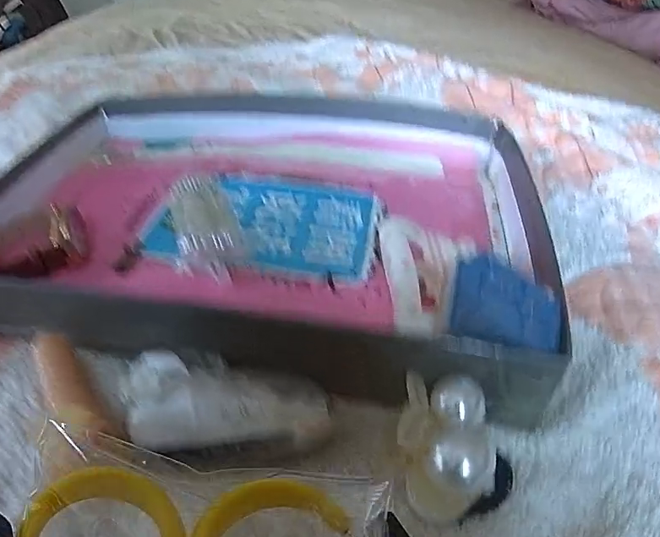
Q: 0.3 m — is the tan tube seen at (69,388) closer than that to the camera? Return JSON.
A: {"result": true}
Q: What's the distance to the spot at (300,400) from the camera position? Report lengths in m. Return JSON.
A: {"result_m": 0.162}
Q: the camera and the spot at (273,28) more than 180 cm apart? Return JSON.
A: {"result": false}
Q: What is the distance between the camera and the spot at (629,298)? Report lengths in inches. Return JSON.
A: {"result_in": 9.5}
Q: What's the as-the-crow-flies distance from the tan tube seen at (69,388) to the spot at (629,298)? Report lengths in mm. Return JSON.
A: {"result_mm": 268}
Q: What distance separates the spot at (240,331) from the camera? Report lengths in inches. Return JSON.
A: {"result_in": 7.1}
